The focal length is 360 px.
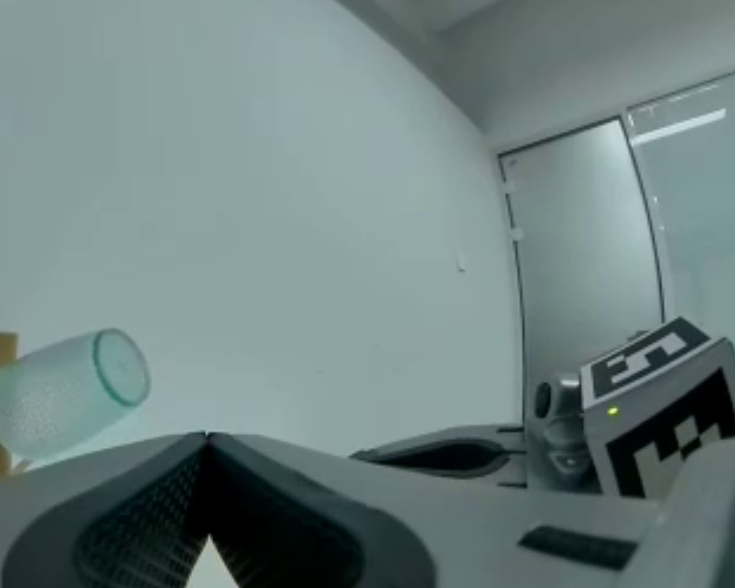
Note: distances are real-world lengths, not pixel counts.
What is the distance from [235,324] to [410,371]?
0.773m

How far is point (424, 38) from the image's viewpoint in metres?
2.512

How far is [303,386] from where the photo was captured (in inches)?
36.41

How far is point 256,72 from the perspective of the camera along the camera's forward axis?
0.882 metres

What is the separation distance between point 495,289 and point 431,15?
83.71 inches

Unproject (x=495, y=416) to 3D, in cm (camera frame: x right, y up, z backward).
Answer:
(74.1, -68.4, -212.2)

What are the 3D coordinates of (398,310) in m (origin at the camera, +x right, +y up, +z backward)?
(0.107, -0.058, -1.320)

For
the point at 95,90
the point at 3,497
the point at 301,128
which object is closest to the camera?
the point at 3,497

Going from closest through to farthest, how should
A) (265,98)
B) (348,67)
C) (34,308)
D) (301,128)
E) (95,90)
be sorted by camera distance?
(34,308) → (95,90) → (265,98) → (301,128) → (348,67)

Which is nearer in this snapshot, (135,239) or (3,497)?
(3,497)

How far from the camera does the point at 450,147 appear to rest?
1973 mm

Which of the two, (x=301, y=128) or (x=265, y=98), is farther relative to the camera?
(x=301, y=128)

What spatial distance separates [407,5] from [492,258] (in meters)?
1.917

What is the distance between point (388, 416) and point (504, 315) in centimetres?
136.8

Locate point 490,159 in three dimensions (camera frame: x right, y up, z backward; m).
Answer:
(0.918, 0.922, -2.592)

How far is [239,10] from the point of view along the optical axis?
85.6cm

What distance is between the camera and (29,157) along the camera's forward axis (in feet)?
1.324

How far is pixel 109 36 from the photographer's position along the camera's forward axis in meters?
0.525

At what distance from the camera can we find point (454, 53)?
8.792 ft

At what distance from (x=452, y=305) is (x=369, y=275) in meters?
0.635

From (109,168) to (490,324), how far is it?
6.536ft

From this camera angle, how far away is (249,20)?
883 mm

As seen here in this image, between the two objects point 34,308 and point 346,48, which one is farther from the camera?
point 346,48
